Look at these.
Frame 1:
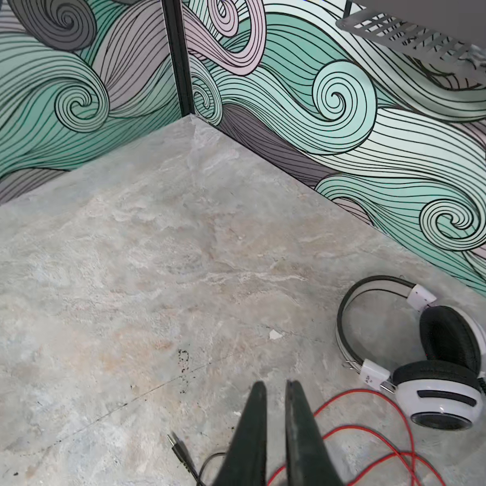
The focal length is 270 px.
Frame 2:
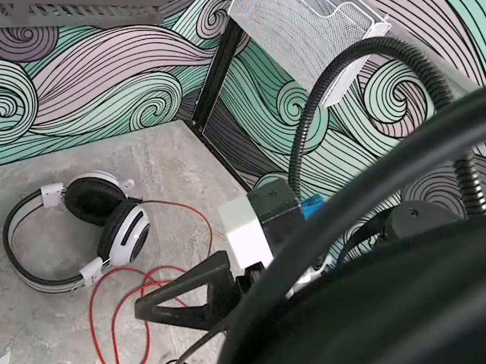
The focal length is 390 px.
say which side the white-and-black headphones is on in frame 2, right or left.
left
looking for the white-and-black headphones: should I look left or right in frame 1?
right
